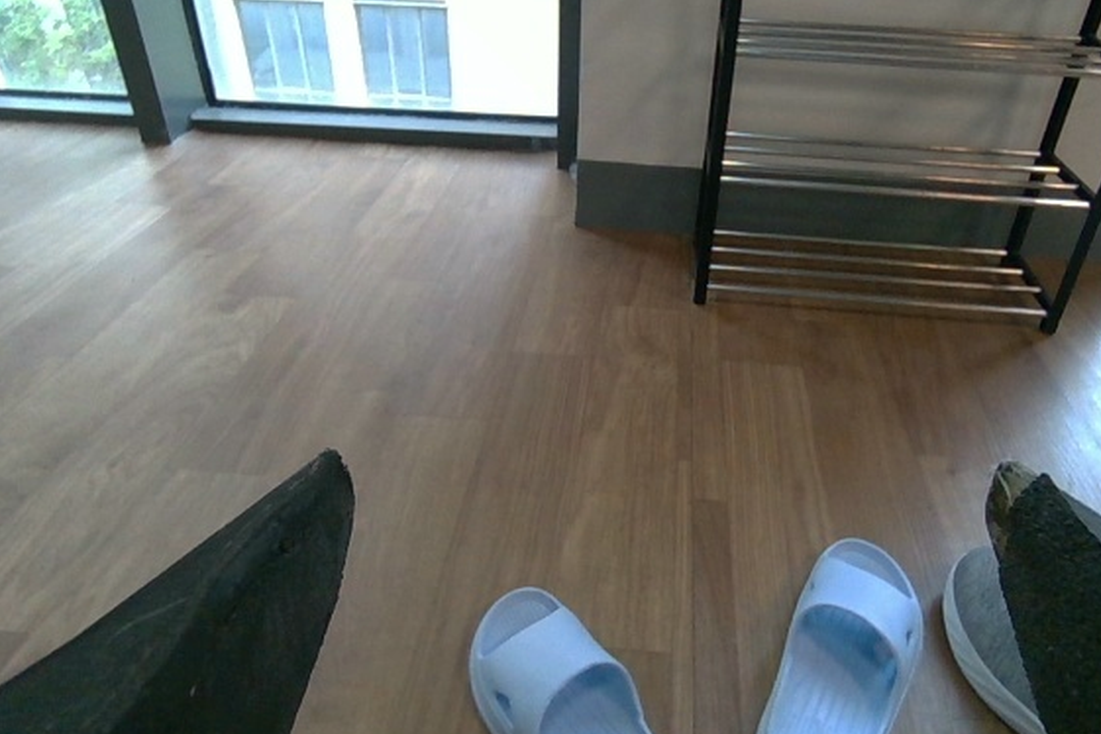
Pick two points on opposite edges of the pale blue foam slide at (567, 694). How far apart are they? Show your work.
True span ≈ 10.9 cm
Edge pixels: (490, 731), (625, 667)
Span in pixels = √((625 - 490)² + (731 - 667)²) = 149 px
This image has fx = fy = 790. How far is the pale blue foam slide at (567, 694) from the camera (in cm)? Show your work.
Distance from the camera = focal length × true span / span in pixels = 790 × 10.9 / 149 = 57.8 cm
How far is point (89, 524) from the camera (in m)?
0.752
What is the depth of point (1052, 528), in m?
0.086
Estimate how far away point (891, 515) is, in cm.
77.8
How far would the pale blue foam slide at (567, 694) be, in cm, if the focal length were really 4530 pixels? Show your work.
Distance from the camera = focal length × true span / span in pixels = 4530 × 10.9 / 149 = 331.4 cm
